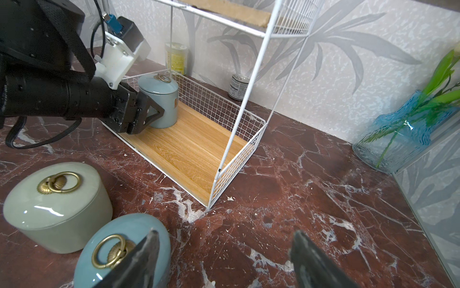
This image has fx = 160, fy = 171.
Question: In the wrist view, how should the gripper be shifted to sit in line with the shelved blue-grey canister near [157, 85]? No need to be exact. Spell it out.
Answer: left one hundred forty-one millimetres / up forty-two millimetres

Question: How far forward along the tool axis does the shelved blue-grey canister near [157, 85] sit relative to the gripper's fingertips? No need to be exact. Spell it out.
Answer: two hundred eighty-three millimetres

